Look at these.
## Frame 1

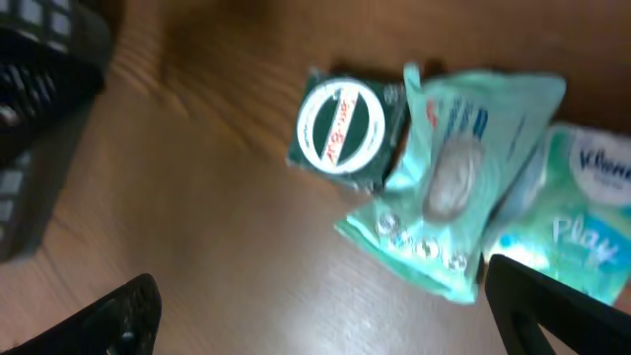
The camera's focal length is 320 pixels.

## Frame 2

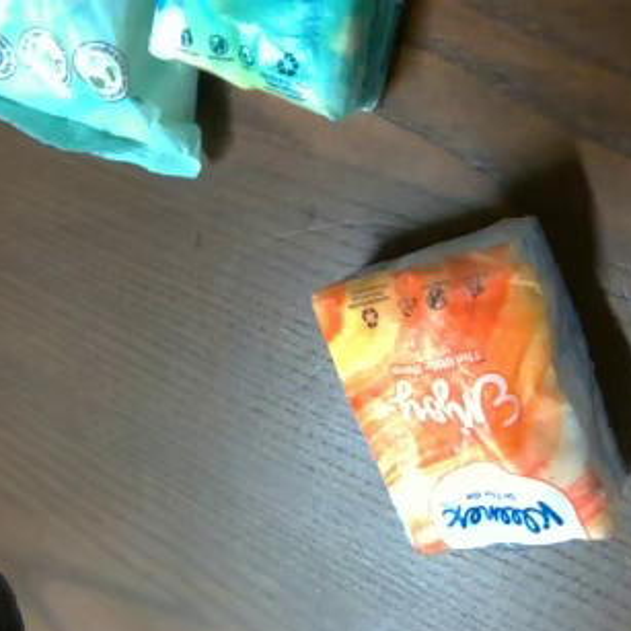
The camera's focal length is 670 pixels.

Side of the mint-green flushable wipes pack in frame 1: right.
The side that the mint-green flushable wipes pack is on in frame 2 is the left.
